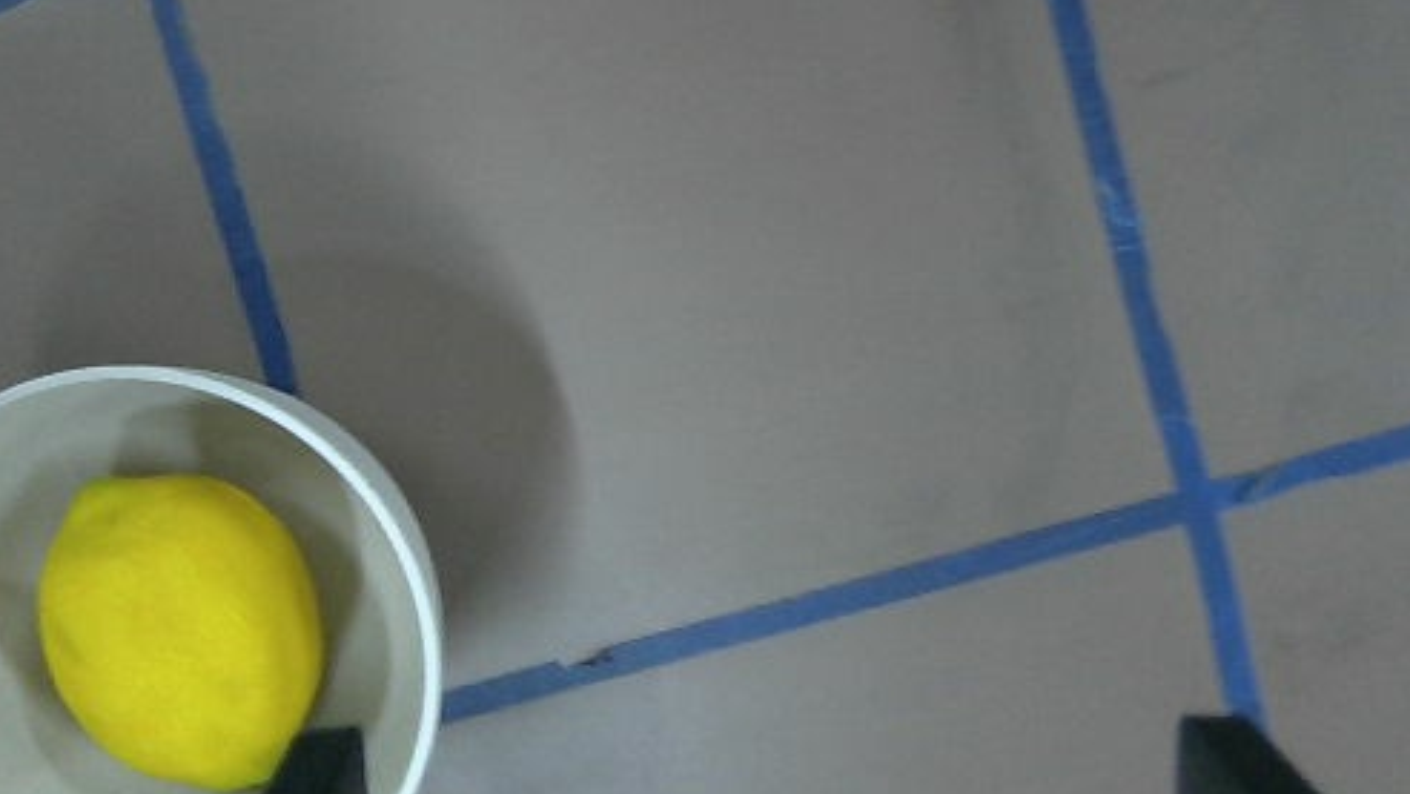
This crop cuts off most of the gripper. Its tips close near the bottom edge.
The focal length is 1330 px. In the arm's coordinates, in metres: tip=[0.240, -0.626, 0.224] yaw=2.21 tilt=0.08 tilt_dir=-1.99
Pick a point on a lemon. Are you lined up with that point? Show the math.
Lemon: at (179, 617)
Where the gripper would land: (743, 446)
Gap right in the picture ~ -0.150 m
Gap up in the picture ~ -0.037 m
Picture right, in the arm's axes = (cos(yaw), sin(yaw)) = (cos(2.21), sin(2.21)) = (-0.597, 0.803)
Picture up, in the arm's axes = (-sin(yaw), cos(yaw)) = (-0.803, -0.597)
Move = gap right * picture right + gap up * picture up = -0.150 * (-0.597, 0.803) + (-0.037) * (-0.803, -0.597) = (0.119, -0.098) m
New position = tip + move = (0.240, -0.626) + (0.119, -0.098) = (0.359, -0.724) m
Length of the move = sqrt(0.119**2 + (-0.098)**2) = 0.154 m
Lined up (within 0.02 m)? 0.154 >= 0.02, so no
